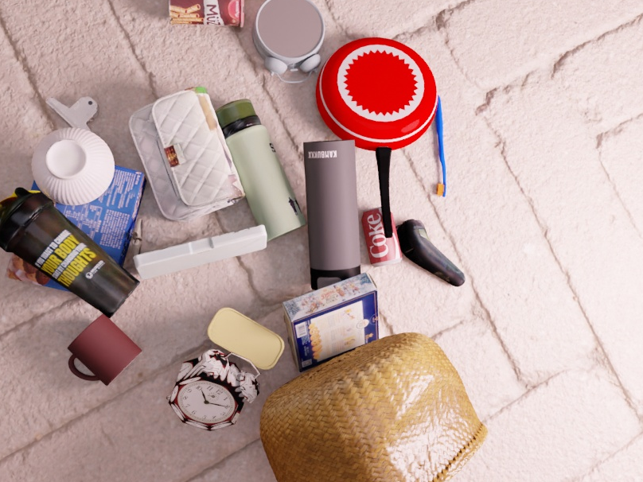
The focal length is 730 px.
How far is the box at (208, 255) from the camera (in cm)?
112.3
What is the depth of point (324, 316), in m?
1.129
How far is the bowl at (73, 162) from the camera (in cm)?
107.2
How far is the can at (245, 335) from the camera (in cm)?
114.1
